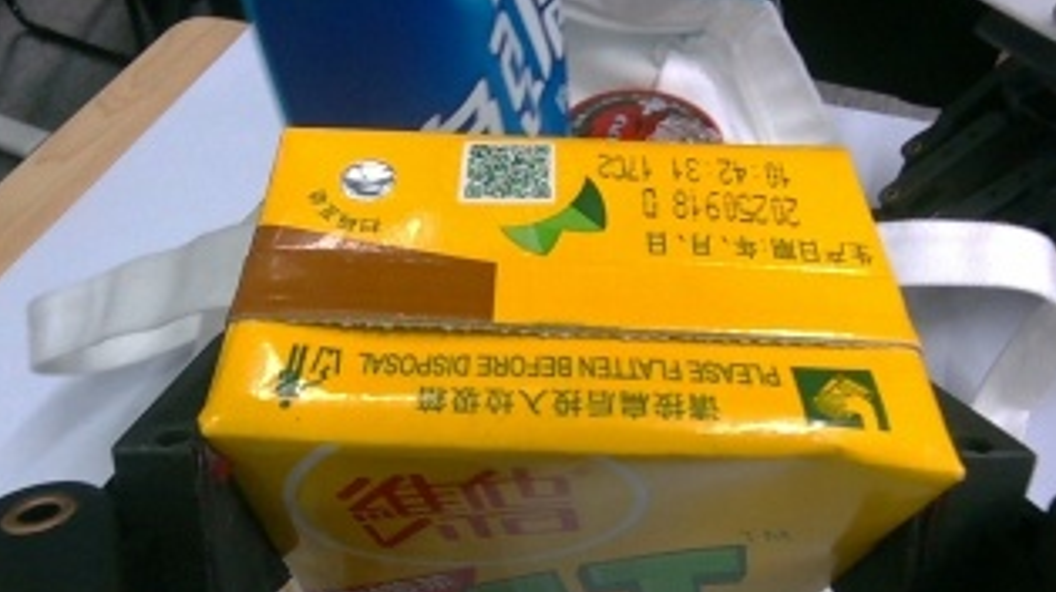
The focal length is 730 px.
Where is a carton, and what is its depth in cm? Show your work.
Position in the image: (563, 442)
Endpoints: (207, 404), (946, 431)
Size in the image = √((946 − 207)² + (431 − 404)²) = 739 px
Actual size ≈ 6.7 cm
Distance = focal length × actual size / size in the image = 730 × 6.7 / 739 = 6.6 cm
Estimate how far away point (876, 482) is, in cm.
6.7
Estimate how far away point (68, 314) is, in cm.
22.6
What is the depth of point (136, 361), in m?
0.326
